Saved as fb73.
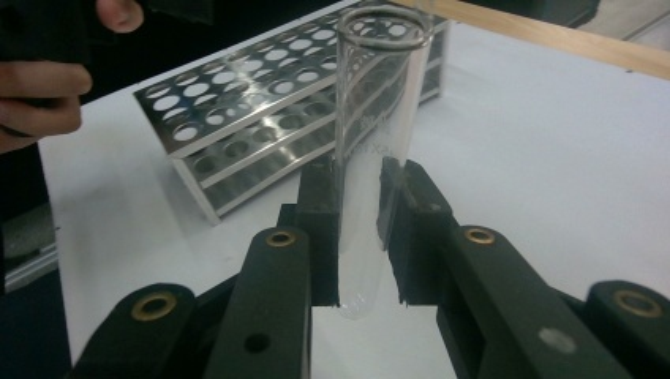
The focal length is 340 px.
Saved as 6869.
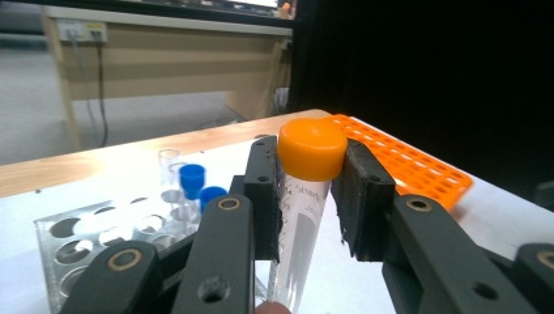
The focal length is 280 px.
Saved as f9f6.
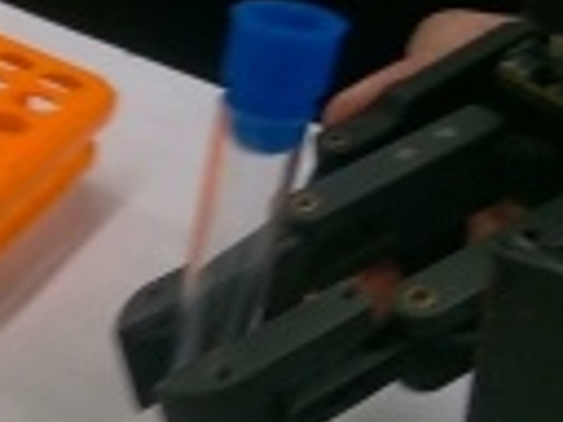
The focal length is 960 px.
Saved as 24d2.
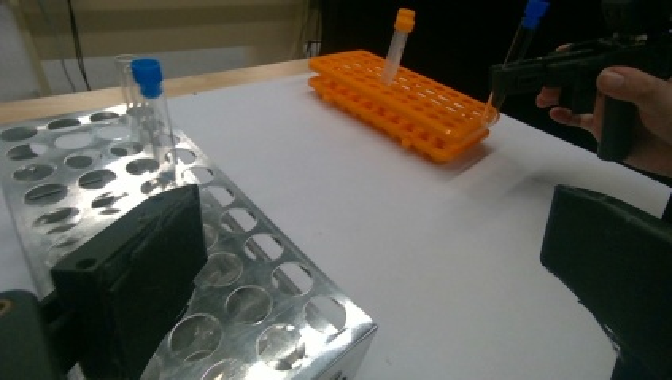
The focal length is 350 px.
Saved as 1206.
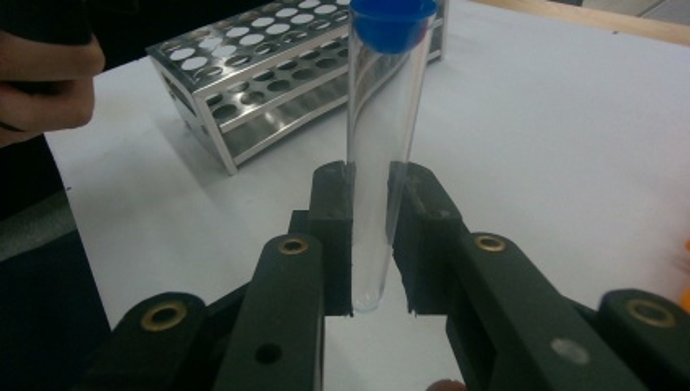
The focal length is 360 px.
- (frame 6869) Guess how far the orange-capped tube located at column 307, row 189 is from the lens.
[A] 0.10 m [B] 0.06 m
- [A]
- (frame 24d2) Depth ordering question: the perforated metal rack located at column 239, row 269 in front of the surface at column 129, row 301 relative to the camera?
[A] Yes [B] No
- [B]
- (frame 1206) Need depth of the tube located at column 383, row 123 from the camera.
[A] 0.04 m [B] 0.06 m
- [B]
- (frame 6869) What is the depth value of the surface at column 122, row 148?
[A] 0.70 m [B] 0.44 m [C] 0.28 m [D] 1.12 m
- [B]
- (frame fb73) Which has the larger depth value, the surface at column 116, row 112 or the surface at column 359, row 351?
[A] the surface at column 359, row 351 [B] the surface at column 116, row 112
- [B]
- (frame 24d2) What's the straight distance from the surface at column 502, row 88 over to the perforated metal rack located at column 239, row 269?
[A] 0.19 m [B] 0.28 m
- [B]
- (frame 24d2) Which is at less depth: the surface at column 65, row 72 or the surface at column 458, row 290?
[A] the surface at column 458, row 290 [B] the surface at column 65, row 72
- [A]
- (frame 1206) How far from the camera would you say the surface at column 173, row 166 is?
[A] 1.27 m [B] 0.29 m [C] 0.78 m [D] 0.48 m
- [B]
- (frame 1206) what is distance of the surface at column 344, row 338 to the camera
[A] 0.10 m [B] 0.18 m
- [B]
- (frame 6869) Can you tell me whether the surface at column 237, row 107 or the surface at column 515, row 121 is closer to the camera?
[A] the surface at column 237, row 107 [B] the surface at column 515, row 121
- [B]
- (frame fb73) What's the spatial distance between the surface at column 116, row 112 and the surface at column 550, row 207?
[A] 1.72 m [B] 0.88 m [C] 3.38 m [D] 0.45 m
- [D]
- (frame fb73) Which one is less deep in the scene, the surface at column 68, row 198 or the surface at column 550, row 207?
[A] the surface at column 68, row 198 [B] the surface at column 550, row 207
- [B]
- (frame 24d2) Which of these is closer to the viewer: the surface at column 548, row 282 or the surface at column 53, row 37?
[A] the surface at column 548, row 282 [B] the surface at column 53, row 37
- [A]
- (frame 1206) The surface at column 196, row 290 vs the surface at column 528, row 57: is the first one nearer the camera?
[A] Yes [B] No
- [A]
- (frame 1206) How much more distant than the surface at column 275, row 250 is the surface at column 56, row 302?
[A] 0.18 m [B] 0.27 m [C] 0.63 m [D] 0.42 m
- [A]
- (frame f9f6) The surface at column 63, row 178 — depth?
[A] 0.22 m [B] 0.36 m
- [B]
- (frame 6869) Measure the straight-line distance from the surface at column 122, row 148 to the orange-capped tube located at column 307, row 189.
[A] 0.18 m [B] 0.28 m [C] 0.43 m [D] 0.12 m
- [C]
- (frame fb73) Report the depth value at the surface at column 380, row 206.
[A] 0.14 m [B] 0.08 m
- [B]
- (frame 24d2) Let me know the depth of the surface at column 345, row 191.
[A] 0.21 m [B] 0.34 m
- [B]
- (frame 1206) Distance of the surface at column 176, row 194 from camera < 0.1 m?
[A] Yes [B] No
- [B]
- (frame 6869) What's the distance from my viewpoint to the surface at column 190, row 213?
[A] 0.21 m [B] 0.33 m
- [A]
